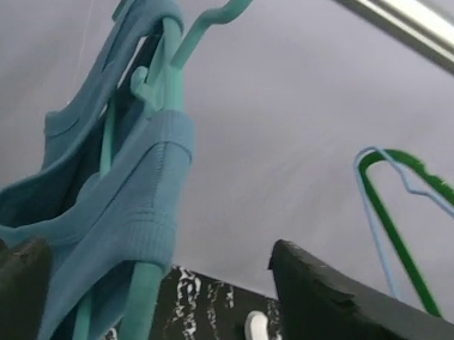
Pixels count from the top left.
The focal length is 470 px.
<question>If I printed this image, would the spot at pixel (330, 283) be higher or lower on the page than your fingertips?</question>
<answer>Lower</answer>
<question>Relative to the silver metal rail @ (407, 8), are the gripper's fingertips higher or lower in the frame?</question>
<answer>Lower</answer>
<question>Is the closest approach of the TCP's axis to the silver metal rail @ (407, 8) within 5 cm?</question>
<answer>No</answer>
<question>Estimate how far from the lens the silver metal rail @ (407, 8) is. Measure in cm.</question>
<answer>20.0</answer>
